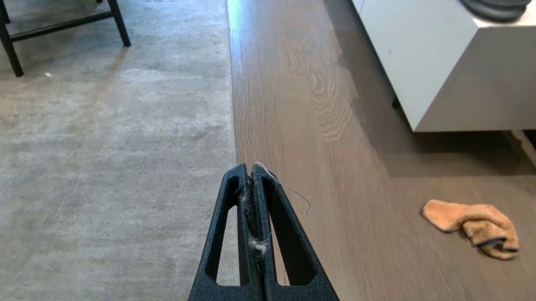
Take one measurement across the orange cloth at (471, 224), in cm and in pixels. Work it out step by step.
Real span ≈ 9.5 cm
Opposite edges: (466, 236), (483, 204)
Span in the image = √((483 − 466)² + (236 − 204)²) = 36 px
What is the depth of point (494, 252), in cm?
85.5
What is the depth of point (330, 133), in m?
1.09
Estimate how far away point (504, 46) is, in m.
0.74
